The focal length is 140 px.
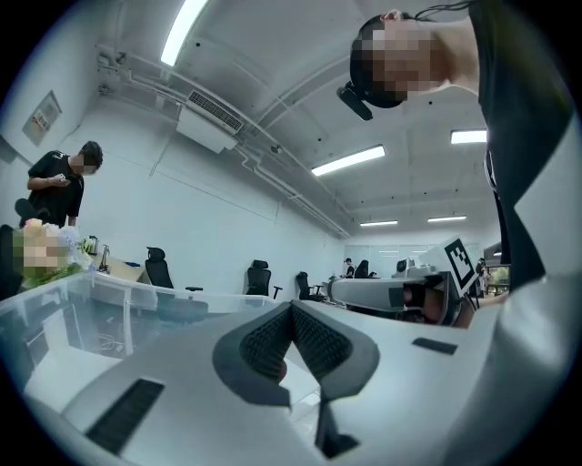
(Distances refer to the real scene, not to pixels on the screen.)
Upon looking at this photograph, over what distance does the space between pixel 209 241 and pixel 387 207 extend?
17.633ft

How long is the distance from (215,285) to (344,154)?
3.676 meters

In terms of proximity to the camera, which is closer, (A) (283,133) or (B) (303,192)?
(A) (283,133)

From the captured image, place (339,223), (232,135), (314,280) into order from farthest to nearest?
(339,223) > (314,280) > (232,135)

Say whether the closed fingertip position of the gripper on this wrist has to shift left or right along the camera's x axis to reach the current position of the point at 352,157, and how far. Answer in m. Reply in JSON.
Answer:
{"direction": "right", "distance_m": 0.872}

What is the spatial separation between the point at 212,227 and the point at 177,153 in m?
1.390

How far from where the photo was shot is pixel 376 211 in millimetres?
4778

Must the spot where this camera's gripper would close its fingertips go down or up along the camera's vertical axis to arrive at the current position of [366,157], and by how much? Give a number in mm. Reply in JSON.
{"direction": "up", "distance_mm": 1143}

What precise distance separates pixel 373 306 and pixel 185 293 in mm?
498

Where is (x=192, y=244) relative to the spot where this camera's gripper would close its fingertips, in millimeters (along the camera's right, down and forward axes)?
(-1588, 127, 1797)

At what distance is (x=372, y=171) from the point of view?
303.5 cm

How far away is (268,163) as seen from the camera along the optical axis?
2.646 m

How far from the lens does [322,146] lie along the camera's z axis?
2557 millimetres

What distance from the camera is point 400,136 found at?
187.3cm

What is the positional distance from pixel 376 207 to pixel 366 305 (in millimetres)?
5264

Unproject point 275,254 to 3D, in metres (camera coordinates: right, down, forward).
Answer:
(-0.379, 0.493, 3.119)

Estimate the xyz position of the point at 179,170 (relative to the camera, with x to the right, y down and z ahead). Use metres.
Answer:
(-1.796, -1.004, 1.730)

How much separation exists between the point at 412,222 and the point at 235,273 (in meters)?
6.021

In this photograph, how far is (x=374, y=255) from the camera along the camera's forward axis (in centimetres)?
478.7

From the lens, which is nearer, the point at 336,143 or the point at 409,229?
the point at 336,143

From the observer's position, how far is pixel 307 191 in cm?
367.5

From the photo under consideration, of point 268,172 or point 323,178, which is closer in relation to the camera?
point 268,172

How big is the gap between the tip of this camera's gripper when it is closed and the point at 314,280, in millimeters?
4396

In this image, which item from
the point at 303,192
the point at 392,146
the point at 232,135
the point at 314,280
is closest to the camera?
the point at 232,135

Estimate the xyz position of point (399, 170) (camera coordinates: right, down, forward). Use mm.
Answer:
(2692, -1557, 2723)

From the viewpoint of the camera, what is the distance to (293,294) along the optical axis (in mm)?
3461

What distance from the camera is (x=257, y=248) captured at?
2807 millimetres
